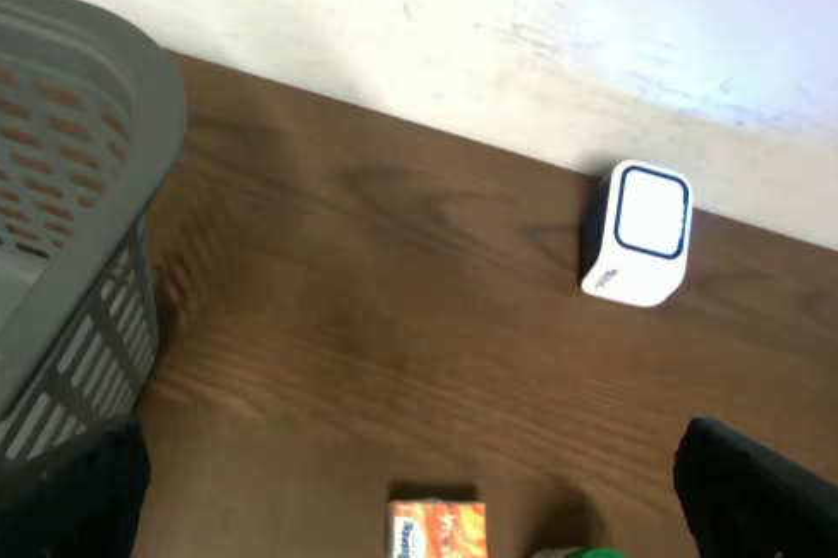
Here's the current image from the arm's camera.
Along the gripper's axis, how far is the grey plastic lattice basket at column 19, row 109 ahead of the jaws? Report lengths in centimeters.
About 25 cm, forward only.
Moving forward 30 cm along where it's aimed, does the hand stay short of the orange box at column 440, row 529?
no
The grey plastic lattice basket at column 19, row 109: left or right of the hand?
The answer is left.
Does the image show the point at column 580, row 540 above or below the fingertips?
In the image, the point at column 580, row 540 is below the fingertips.
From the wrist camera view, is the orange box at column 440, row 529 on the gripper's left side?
no
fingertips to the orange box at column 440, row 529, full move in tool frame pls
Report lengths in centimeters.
The gripper should go 2 cm right, 29 cm down and 20 cm forward.
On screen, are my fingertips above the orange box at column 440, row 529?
Yes.
